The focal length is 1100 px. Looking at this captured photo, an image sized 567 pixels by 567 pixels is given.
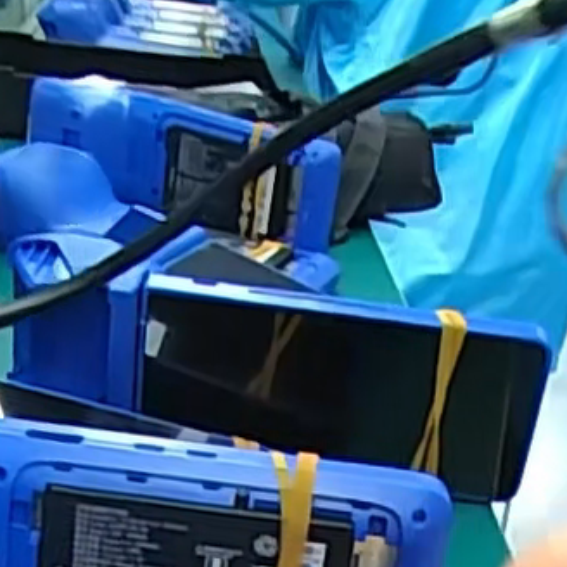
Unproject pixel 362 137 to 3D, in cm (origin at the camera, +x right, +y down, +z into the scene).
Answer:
(5.4, -10.1, 76.1)

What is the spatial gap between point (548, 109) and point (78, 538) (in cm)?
99.4

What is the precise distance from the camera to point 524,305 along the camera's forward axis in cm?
120.5

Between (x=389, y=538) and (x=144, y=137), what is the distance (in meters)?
0.436

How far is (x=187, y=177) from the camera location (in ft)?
2.261

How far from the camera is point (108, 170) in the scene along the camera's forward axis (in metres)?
0.688

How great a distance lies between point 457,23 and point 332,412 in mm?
565

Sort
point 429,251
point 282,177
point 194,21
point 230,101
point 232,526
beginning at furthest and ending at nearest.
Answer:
point 194,21
point 429,251
point 230,101
point 282,177
point 232,526

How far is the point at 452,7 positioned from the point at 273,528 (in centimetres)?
92.0

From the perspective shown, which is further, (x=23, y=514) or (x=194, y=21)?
(x=194, y=21)

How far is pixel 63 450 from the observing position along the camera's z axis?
31.5cm

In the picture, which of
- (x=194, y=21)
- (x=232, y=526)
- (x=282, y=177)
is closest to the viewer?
(x=232, y=526)

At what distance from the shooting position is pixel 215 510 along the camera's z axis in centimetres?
31.6

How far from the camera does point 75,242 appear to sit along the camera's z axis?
45.1cm

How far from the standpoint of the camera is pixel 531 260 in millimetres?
1211

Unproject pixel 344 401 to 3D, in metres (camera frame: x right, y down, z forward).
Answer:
(0.042, 0.081, 0.755)

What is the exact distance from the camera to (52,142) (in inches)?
27.13

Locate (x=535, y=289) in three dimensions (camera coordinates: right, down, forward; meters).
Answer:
(0.273, 0.007, 1.205)

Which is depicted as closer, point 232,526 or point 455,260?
point 232,526

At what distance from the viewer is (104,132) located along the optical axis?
2.272 ft

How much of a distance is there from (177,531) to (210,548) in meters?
0.011

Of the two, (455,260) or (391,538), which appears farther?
(455,260)

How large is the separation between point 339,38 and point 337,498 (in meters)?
0.861
